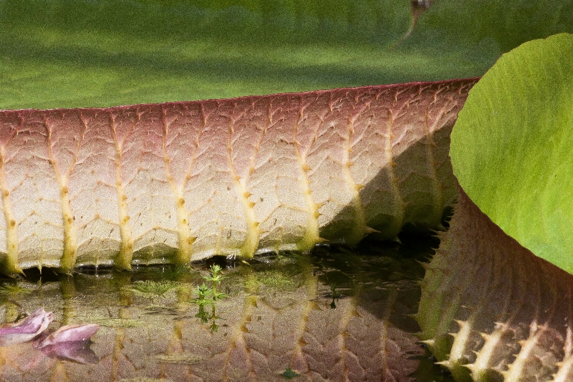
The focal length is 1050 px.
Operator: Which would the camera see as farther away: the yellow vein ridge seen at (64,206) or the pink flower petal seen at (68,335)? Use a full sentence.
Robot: When the yellow vein ridge seen at (64,206) and the pink flower petal seen at (68,335) are compared by camera distance, the farther is the yellow vein ridge.
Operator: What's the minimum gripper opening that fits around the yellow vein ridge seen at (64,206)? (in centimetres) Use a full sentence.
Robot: Side to side, the width of the yellow vein ridge seen at (64,206) is about 1.0 cm.
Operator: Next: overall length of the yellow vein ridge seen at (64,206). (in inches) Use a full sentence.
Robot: The maximum extent of the yellow vein ridge seen at (64,206) is roughly 5.6 in.
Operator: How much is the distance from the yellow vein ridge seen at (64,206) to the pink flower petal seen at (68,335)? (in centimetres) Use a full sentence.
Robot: The vector from the yellow vein ridge seen at (64,206) to the pink flower petal seen at (68,335) has a length of 16.7 cm.
